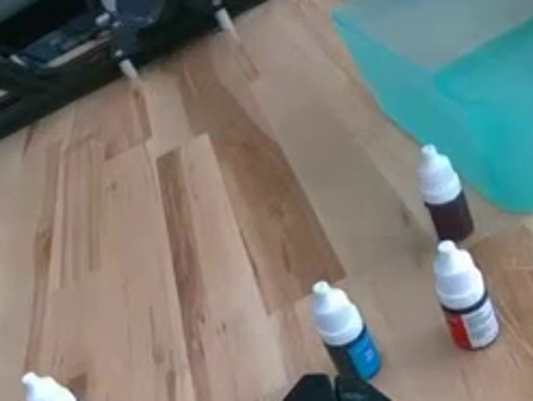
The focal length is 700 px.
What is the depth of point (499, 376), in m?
0.27
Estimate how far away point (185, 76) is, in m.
0.64
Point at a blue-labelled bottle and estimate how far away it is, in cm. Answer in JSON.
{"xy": [343, 332], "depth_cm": 27.4}
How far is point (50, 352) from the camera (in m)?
0.40
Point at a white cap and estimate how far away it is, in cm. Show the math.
Pixel: (460, 282)
Opposite edges: (459, 250), (459, 308)
Size in the image = 308 - 250 = 58 px
True size ≈ 2.2 cm
Depth = focal length · true size / size in the image = 700 · 2.2 / 58 = 26.6 cm
